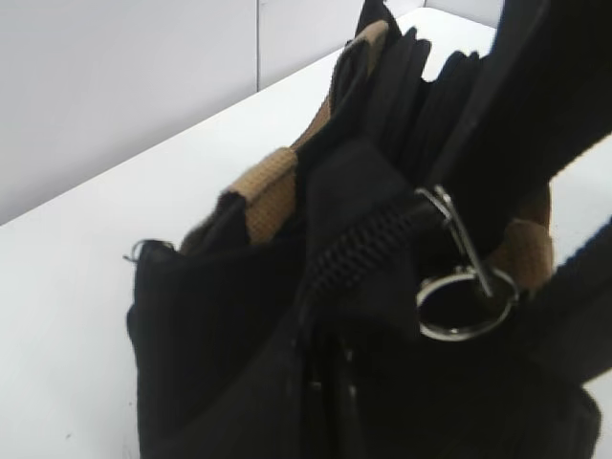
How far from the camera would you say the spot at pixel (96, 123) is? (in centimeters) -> Maybe 41.3 cm.
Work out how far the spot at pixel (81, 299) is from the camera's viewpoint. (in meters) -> I'd say 0.324 m.
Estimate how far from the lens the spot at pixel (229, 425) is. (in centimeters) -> 6.9 cm from the camera.
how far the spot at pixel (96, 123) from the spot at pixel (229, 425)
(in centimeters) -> I get 40.0 cm.
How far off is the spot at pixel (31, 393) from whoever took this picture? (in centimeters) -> Maybe 27.4 cm.
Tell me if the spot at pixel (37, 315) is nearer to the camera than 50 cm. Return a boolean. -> true
